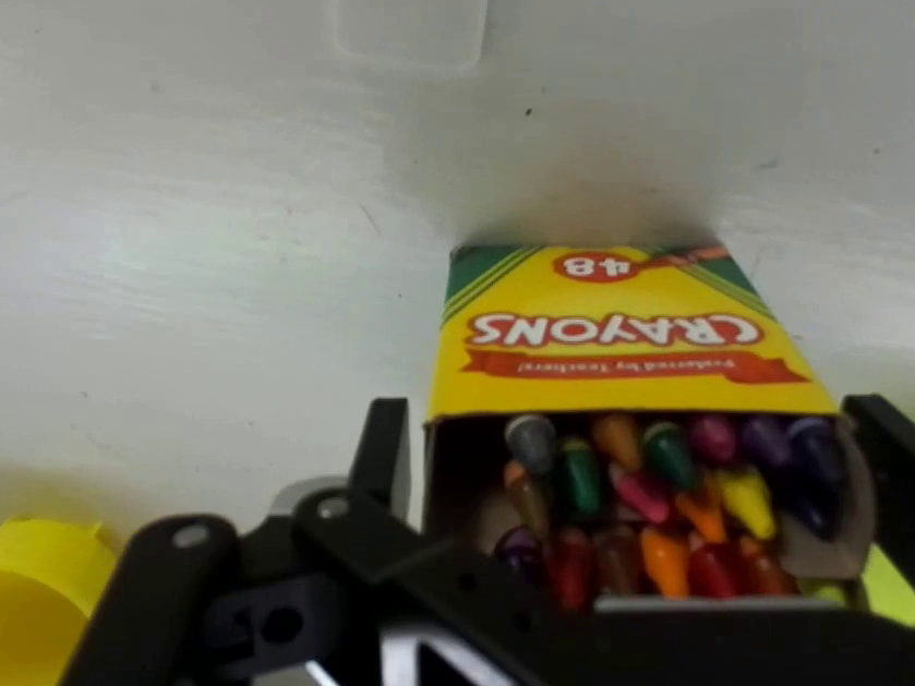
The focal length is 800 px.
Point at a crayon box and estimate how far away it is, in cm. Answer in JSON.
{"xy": [609, 341], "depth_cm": 16.3}
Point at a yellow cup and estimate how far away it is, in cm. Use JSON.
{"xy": [3, 603], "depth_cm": 24.1}
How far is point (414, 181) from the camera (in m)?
0.21
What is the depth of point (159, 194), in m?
0.21
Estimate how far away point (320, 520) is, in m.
0.11
